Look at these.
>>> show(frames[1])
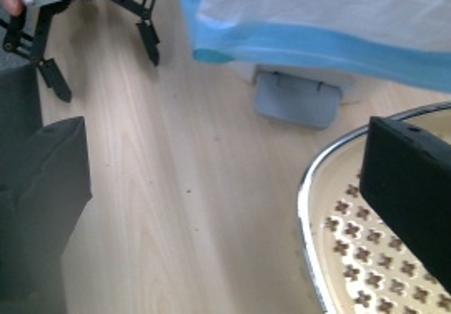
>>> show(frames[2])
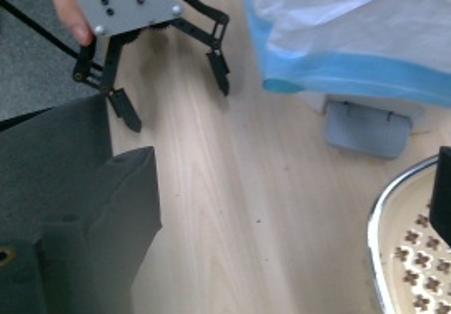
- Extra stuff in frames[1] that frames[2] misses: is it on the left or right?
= right
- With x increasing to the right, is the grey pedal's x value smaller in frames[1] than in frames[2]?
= yes
